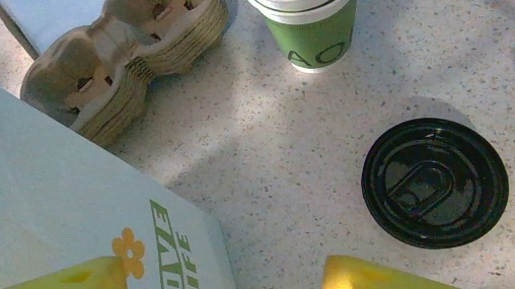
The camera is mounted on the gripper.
Q: Would swinging the camera left bring the paper bag at pixel (39, 203) closer to the middle of the image?
(a) no
(b) yes
A: (b)
Q: For the part of the paper bag at pixel (39, 203) to be deleted by the crop, which half of the frame should be trimmed off, left or right?
(a) right
(b) left
A: (b)
Q: Which way, left or right, would I slide the gripper in a photo edit to move it toward the black lid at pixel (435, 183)?
(a) right
(b) left
A: (a)
